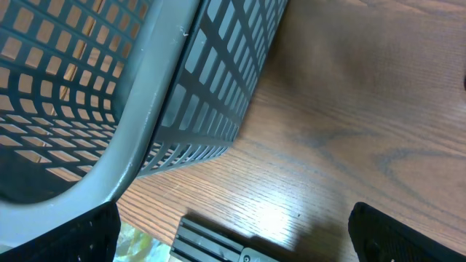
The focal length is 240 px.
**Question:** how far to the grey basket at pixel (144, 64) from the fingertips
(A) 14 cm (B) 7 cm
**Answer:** B

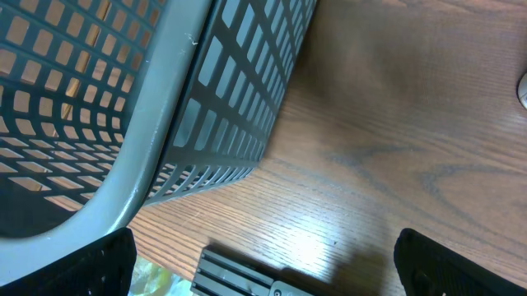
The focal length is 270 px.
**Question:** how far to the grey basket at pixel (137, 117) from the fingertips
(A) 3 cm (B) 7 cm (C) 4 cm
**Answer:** B

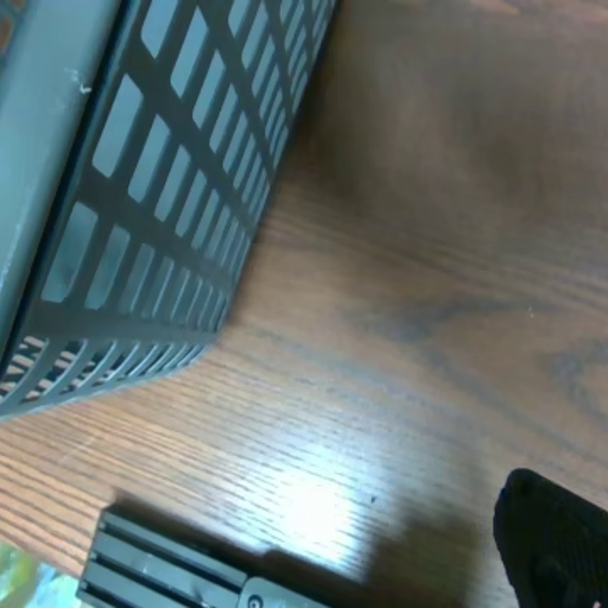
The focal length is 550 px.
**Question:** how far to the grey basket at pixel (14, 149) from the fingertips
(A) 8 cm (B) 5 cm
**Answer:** A

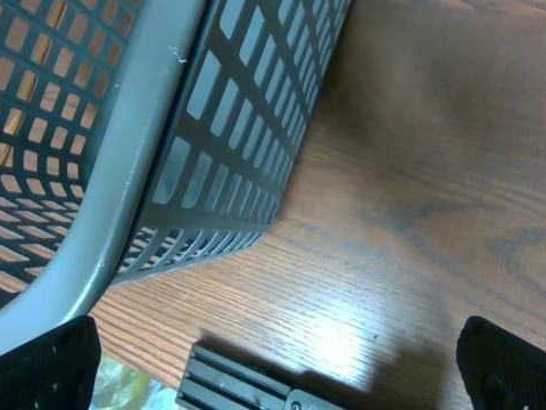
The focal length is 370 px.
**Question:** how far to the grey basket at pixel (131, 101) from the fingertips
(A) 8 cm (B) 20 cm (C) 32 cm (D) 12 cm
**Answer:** A

